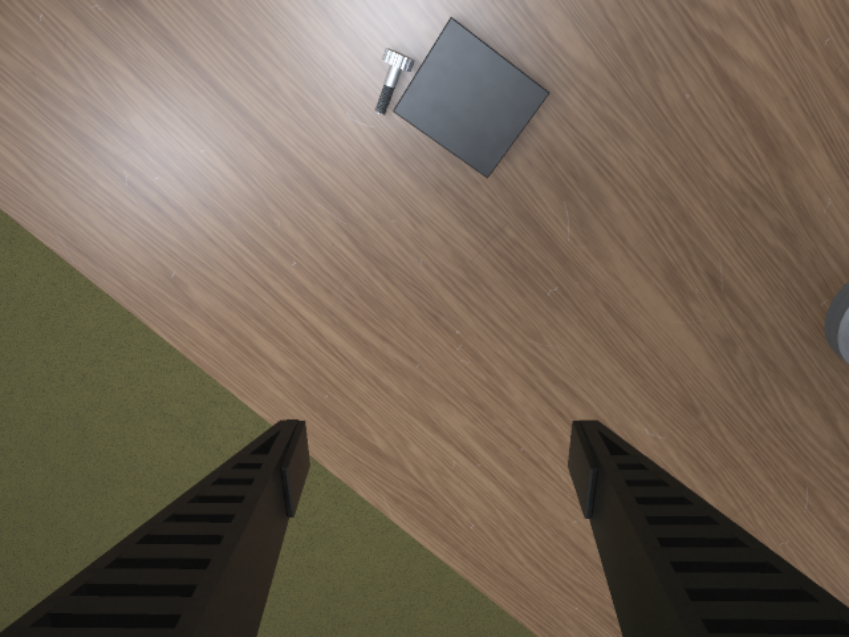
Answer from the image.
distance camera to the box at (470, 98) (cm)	35.1
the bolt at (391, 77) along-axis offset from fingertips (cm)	26.6
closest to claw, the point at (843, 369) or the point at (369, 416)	point at (369, 416)
